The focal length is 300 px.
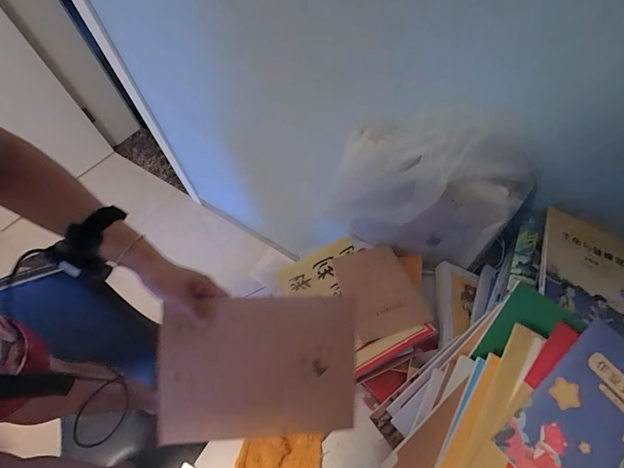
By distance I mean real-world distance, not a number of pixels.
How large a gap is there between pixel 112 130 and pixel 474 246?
6.746ft

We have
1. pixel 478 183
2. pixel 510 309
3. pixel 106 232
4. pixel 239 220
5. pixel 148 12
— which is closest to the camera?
pixel 106 232

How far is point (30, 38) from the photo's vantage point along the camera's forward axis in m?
1.420

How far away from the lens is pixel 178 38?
2.740ft

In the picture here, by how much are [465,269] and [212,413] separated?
538 millimetres

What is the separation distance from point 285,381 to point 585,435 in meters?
0.349

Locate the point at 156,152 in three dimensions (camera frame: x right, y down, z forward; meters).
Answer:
(-0.979, -0.515, 1.916)

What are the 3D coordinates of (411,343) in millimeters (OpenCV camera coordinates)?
(172, 189, 524)

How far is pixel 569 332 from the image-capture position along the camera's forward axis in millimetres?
379

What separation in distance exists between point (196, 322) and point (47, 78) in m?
1.838

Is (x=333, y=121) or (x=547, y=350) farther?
(x=333, y=121)

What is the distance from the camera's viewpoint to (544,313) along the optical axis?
417 mm

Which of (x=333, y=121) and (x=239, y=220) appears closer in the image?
(x=333, y=121)

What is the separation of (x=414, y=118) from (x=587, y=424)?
0.485 m

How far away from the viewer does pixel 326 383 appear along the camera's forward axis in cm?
41.1

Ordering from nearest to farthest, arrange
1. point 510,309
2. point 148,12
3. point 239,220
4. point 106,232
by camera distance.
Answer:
point 106,232 < point 510,309 < point 148,12 < point 239,220

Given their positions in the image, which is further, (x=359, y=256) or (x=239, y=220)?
(x=239, y=220)

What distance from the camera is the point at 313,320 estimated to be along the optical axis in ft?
1.342

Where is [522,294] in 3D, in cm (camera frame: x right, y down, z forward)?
(29.2, 8.4, 42.3)

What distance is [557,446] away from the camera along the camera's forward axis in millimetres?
339

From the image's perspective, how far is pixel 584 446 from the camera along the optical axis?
33.9 cm

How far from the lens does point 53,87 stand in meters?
1.546

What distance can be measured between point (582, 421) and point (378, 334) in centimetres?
27.8
